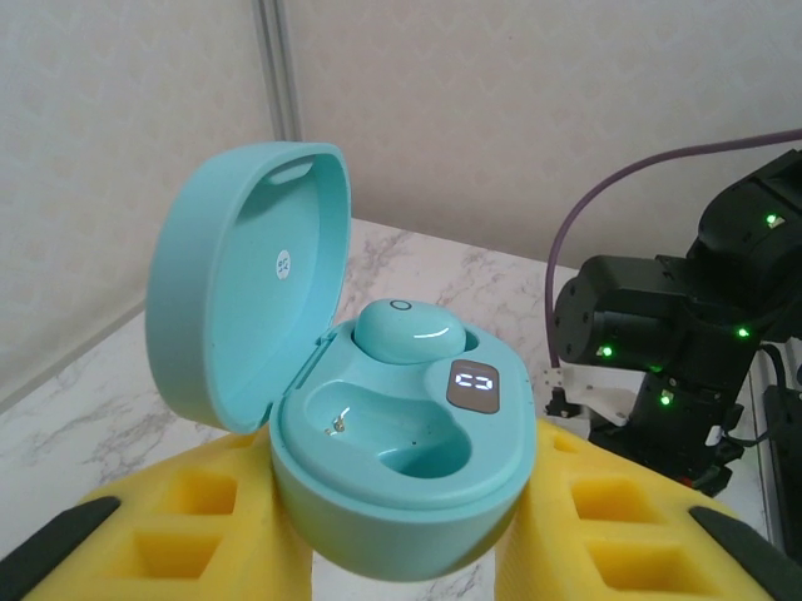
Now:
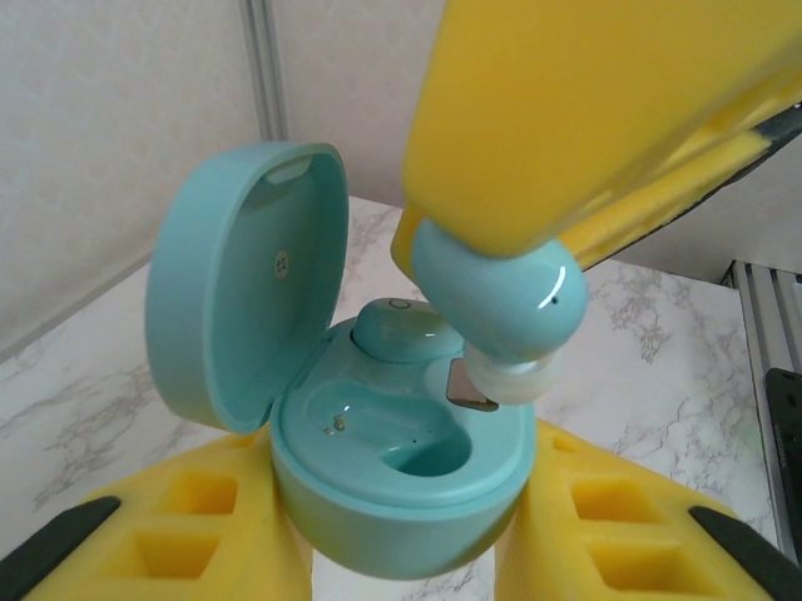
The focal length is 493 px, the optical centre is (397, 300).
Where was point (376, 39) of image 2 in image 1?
[386, 73]
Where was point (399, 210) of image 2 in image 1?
[410, 234]
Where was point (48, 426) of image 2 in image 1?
[86, 441]
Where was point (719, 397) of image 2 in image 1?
hidden
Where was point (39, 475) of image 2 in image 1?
[79, 486]
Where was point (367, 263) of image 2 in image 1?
[380, 285]
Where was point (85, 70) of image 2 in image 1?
[120, 114]
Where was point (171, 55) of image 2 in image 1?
[196, 95]
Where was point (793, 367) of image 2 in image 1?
[792, 382]
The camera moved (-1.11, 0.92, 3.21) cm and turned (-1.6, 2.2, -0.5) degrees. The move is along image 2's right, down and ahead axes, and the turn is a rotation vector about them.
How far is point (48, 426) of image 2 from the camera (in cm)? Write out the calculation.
In image 1: (86, 441)
Lens distortion: small
With the camera's turn undone = (86, 441) rotated by (1.6, -2.2, 0.5) degrees = (60, 427)
Parallax in x = 60 - 48 = 12 px
Pixels from centre = 60 - 397 = -337 px
Depth = (focal length · move right - pixels from centre · move ahead) / parallax = (493 · (-1.11) - (-337) · 3.21) / 12 = (-547.23 - (-1081.77)) / 12 = 534.54 / 12 = 44.5 cm
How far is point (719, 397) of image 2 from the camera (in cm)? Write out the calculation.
In image 1: hidden, so can't triangulate
Estimated depth ≈ 47.9 cm
